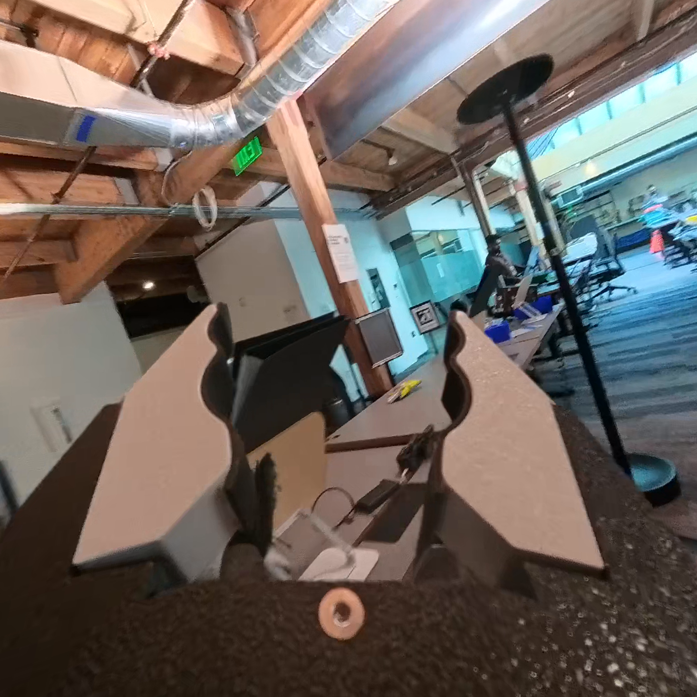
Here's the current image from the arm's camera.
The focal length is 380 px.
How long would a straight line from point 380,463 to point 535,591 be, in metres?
1.314 metres
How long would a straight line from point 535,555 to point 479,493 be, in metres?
0.012 metres
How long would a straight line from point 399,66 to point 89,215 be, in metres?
2.825 metres
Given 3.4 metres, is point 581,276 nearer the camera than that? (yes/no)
No
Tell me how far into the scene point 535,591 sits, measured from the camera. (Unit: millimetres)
57 millimetres
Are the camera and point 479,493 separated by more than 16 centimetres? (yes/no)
No
